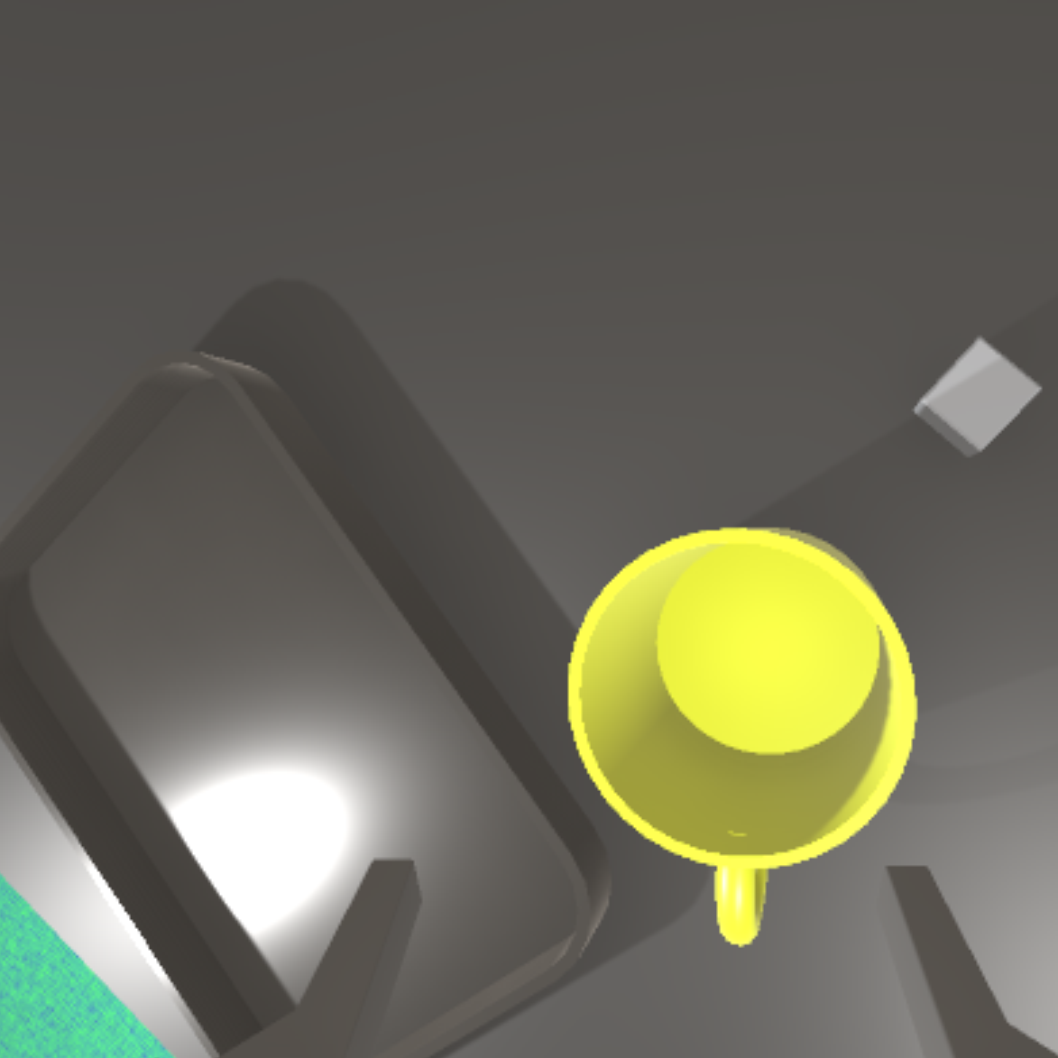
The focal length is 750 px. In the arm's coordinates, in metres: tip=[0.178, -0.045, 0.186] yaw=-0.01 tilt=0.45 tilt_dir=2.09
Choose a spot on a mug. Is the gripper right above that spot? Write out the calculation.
Mug: at (742, 704)
Where the gripper would land: (748, 690)
Offset right in the image ≈ -0.002 m
Offset up in the image ≈ -0.005 m
Image right, in the arm's axes = (cos(yaw), sin(yaw)) = (cos(-0.01), sin(-0.01)) = (1.000, -0.010)
Image up, in the arm's axes = (-sin(yaw), cos(yaw)) = (0.010, 1.000)
Move = offset right * image right + offset up * image up = -0.002 * (1.000, -0.010) + (-0.005) * (0.010, 1.000) = (-0.002, -0.005) m
Target = tip + move = (0.178, -0.045) + (-0.002, -0.005) = (0.176, -0.050) m
Distance to move = sqrt((-0.002)^2 + (-0.005)^2) = 0.005 m
Lined up (within 0.02 m)? 0.005 < 0.02, so yes
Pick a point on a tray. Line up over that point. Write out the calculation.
Tray: at (266, 721)
Where the gripper would land: (748, 690)
Offset right in the image ≈ -0.199 m
Offset up in the image ≈ -0.025 m
Image right, in the arm's axes = (cos(yaw), sin(yaw)) = (cos(-0.01), sin(-0.01)) = (1.000, -0.010)
Image up, in the arm's axes = (-sin(yaw), cos(yaw)) = (0.010, 1.000)
Move = offset right * image right + offset up * image up = -0.199 * (1.000, -0.010) + (-0.025) * (0.010, 1.000) = (-0.199, -0.023) m
Target = tip + move = (0.178, -0.045) + (-0.199, -0.023) = (-0.021, -0.068) m
Distance to move = sqrt((-0.199)^2 + (-0.023)^2) = 0.200 m
Lined up to begin with (within 0.02 m)? 0.200 >= 0.02, so no
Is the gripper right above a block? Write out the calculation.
Block: at (975, 399)
Where the gripper would land: (748, 690)
Offset right in the image ≈ 0.063 m
Offset up in the image ≈ 0.092 m
Image right, in the arm's axes = (cos(yaw), sin(yaw)) = (cos(-0.01), sin(-0.01)) = (1.000, -0.010)
Image up, in the arm's axes = (-sin(yaw), cos(yaw)) = (0.010, 1.000)
Move = offset right * image right + offset up * image up = 0.063 * (1.000, -0.010) + 0.092 * (0.010, 1.000) = (0.064, 0.091) m
Target = tip + move = (0.178, -0.045) + (0.064, 0.091) = (0.242, 0.046) m
Distance to move = sqrt(0.064^2 + 0.091^2) = 0.111 m
Lined up (within 0.02 m)? 0.111 >= 0.02, so no
